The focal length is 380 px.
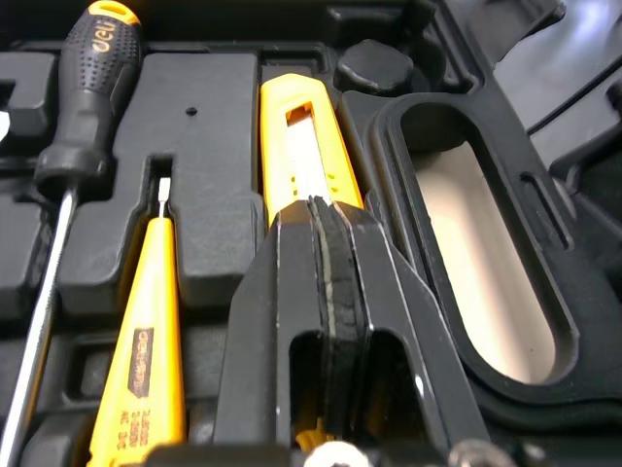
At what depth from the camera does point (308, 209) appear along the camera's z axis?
0.08 meters

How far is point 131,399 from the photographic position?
75mm

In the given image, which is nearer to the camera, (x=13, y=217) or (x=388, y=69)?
(x=13, y=217)

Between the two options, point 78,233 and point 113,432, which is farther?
point 78,233

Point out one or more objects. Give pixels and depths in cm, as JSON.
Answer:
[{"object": "yellow tester pen", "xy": [147, 332], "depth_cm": 8.5}]

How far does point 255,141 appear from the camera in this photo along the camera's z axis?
123 millimetres

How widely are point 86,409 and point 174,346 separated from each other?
0.03m

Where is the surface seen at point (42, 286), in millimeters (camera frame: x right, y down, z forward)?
(-67, 13, 94)

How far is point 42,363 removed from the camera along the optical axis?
0.09 m

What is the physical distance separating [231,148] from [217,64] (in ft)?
0.14

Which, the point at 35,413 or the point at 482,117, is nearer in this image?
the point at 35,413

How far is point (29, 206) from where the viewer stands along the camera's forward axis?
0.338 feet

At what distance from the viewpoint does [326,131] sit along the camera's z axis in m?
0.12

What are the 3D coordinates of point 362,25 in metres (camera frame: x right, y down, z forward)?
(0.021, -0.086, 0.158)

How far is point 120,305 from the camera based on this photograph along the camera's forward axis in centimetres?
9.5

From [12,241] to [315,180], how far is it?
8.1cm

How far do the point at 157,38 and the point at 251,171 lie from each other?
0.09 meters

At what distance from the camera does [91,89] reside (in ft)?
0.41
